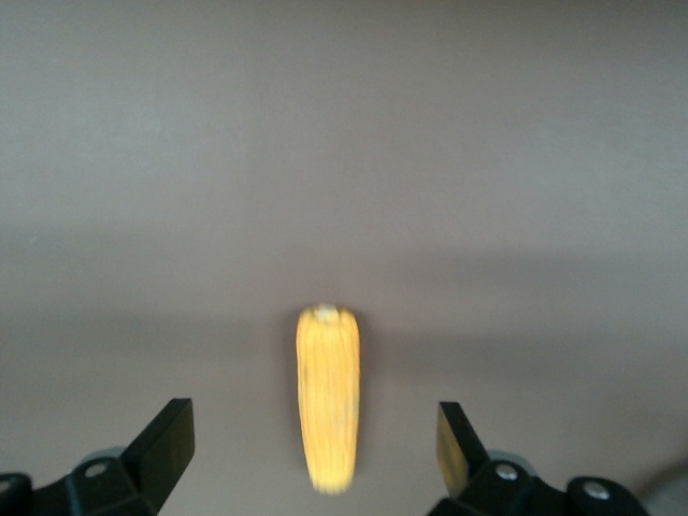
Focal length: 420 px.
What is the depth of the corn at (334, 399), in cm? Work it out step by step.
Real size ≈ 4.8 cm
Endpoints: (299, 399), (358, 399)
Apparent size = 358 - 299 = 59 px
Distance = focal length × real size / apparent size = 420 × 4.8 / 59 = 34.2 cm
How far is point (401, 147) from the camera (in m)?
0.332
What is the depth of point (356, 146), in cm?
33.2
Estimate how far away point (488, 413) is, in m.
0.371
